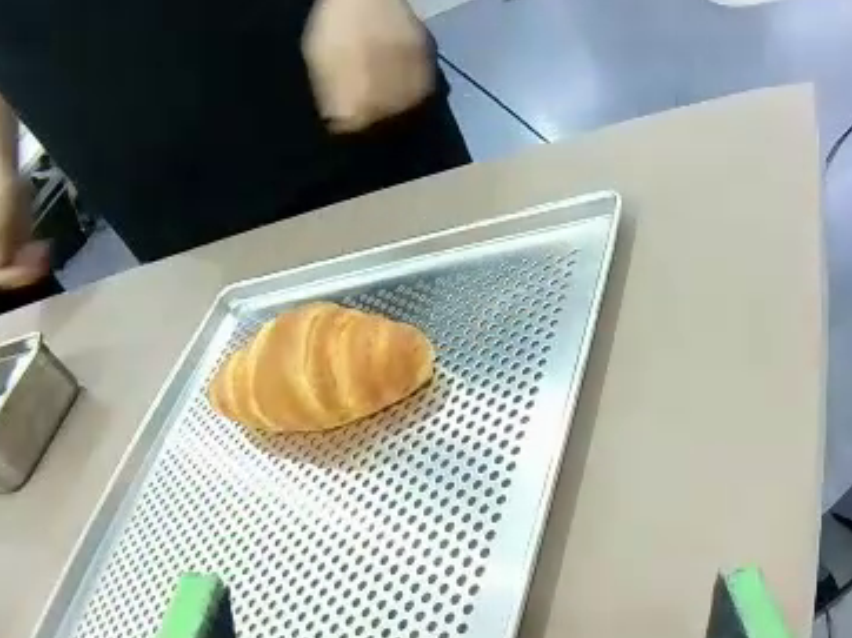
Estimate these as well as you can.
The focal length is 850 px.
Q: In the real world, how wide is the croissant at (318, 368)? Tell me briefly.
A: Edge to edge, the croissant at (318, 368) spans 6.6 cm.
Q: For this photo, is the tray at (420, 592) or the croissant at (318, 368) closer to the camera? Use a full sentence.
A: When the tray at (420, 592) and the croissant at (318, 368) are compared by distance to the camera, the closer is the tray.
